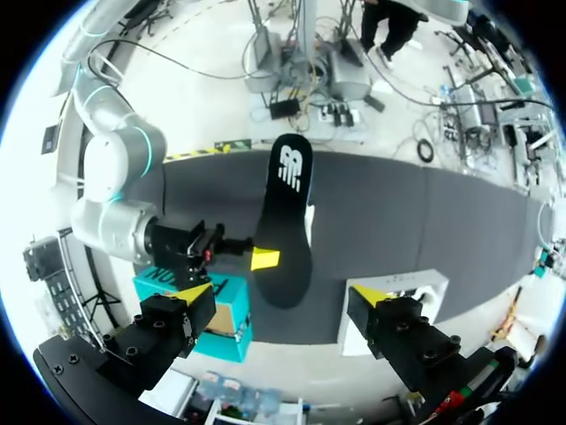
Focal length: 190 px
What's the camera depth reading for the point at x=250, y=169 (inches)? 21.1 in
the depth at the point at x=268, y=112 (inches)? 43.9 in
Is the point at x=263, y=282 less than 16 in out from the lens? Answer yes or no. yes
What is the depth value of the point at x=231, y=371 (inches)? 67.7 in
